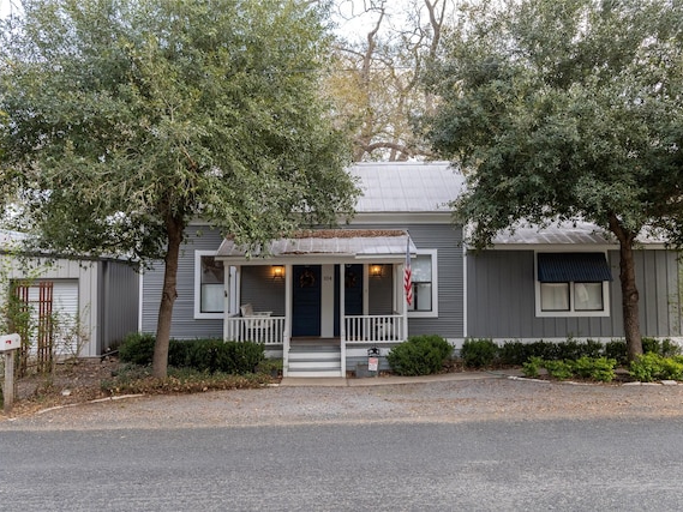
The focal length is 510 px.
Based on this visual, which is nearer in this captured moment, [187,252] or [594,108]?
[594,108]

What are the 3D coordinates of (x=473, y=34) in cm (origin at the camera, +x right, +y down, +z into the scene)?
(246, -413, 943)

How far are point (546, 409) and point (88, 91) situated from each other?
7.93 meters

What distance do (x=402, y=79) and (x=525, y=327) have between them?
43.2 feet

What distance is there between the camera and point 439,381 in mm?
9786

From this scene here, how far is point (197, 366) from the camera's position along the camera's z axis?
10.5m

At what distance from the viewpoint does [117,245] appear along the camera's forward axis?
9240mm

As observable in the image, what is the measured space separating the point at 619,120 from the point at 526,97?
149cm

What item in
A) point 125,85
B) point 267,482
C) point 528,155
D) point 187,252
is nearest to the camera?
point 267,482

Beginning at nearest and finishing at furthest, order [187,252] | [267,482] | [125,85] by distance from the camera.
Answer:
1. [267,482]
2. [125,85]
3. [187,252]

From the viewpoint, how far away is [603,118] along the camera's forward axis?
7.68 meters

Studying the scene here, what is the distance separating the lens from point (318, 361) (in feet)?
35.3

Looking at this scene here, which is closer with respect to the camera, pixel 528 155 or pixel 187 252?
pixel 528 155

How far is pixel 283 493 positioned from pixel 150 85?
5503 millimetres

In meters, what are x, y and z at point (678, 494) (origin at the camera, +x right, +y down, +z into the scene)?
(2.83, 2.00, 4.24)

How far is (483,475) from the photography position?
4.72 m

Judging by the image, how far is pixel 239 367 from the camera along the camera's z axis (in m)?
10.2

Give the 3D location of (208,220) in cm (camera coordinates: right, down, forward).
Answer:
(-204, -55, 774)

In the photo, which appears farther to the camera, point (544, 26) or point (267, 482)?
point (544, 26)

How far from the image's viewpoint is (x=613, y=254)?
11976 mm

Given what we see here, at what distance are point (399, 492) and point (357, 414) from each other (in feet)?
9.71

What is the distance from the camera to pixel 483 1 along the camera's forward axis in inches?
372

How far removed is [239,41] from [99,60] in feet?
6.64
